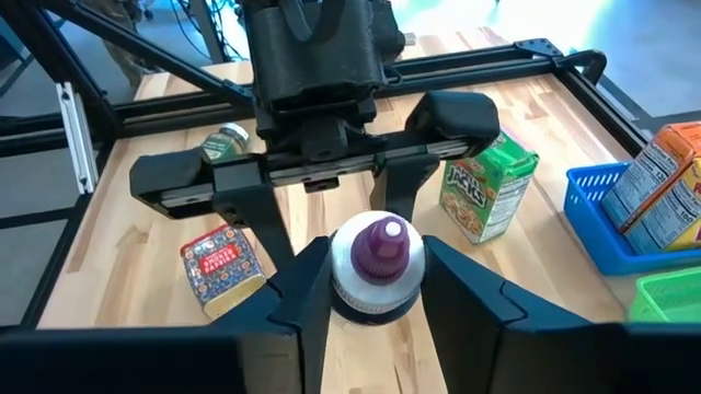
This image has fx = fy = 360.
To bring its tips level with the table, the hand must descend 25.6 centimetres.
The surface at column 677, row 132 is 12.6 centimetres above the table.
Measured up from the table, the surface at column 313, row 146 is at 23.4 centimetres.
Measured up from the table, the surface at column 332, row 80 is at 27.5 centimetres.
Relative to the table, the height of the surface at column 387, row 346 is 0.0 centimetres.
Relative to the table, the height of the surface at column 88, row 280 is 0.0 centimetres.
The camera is 35.4 centimetres above the table.
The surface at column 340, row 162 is 21.5 centimetres above the table.
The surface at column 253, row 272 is 4.4 centimetres above the table.
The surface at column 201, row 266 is 4.2 centimetres above the table.
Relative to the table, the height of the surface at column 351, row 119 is 23.6 centimetres.
